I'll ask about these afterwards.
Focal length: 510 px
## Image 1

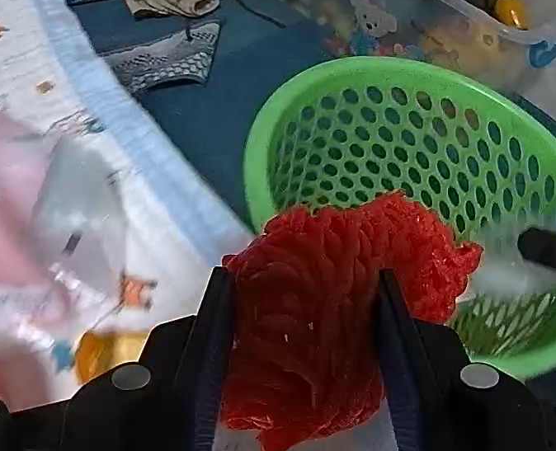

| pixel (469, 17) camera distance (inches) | 23.5 |
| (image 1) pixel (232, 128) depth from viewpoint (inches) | 29.8 |
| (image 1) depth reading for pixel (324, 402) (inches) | 4.3 |
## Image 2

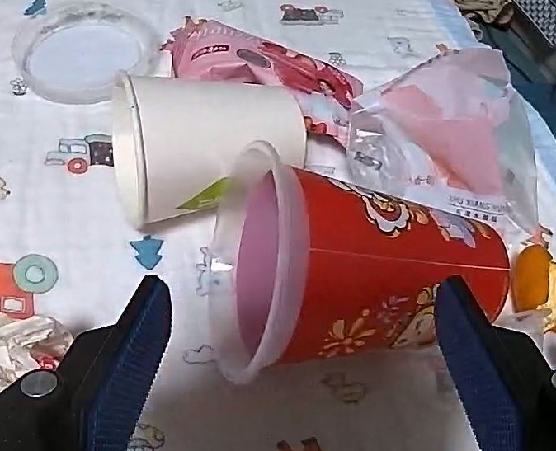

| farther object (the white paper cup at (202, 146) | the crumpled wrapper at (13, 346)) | white paper cup |
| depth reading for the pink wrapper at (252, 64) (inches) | 10.3 |
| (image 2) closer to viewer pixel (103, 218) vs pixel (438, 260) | pixel (438, 260) |
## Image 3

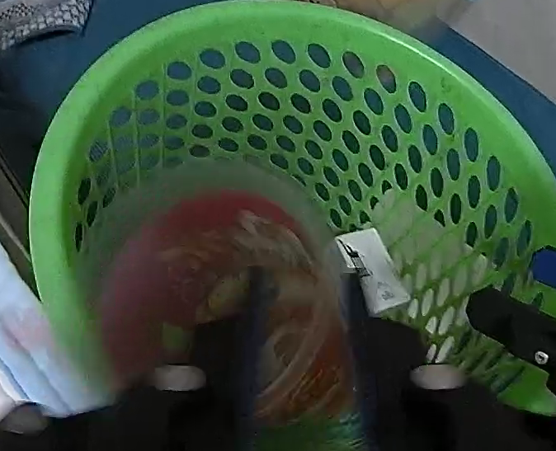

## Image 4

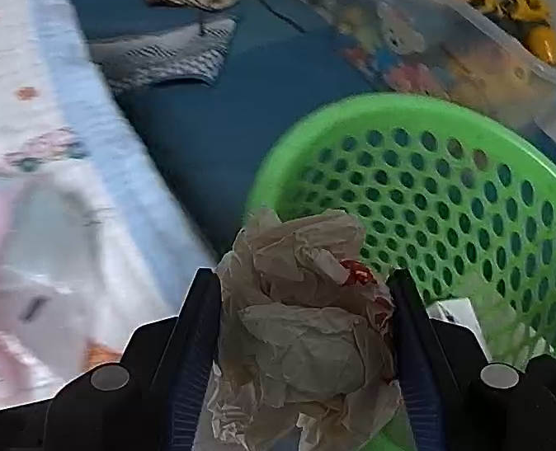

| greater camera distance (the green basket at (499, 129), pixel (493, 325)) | pixel (493, 325) |
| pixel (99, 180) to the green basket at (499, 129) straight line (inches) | 11.1 |
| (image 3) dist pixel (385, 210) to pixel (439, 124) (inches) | 3.5 |
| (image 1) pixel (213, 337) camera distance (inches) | 3.7 |
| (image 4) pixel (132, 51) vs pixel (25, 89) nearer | pixel (25, 89) |
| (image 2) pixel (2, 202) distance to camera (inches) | 9.2 |
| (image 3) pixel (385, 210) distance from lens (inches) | 14.8 |
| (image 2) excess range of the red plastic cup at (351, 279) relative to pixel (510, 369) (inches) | 3.3 |
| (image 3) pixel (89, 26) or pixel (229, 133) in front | pixel (229, 133) |
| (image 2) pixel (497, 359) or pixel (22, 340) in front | pixel (497, 359) |
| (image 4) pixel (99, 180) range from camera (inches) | 10.5 |
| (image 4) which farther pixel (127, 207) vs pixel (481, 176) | pixel (481, 176) |
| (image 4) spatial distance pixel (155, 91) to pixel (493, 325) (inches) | 22.3 |
